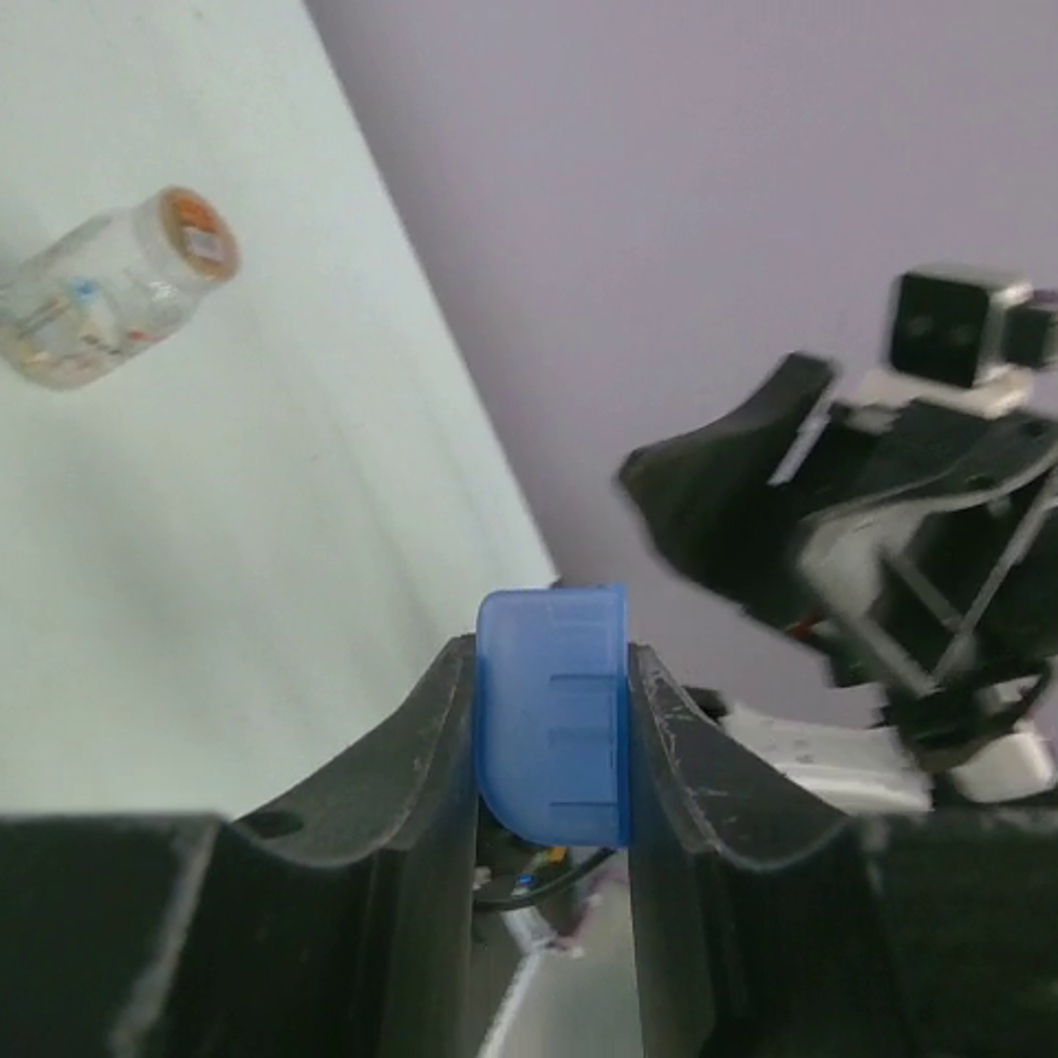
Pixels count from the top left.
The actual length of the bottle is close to 0.10 m.
